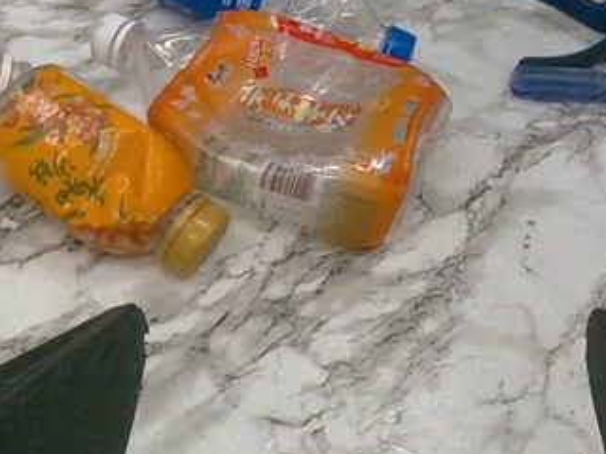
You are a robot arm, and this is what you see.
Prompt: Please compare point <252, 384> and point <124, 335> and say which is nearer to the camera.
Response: Point <124, 335>

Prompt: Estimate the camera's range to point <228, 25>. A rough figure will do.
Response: 42 centimetres

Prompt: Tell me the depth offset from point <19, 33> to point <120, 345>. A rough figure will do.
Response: -33 centimetres

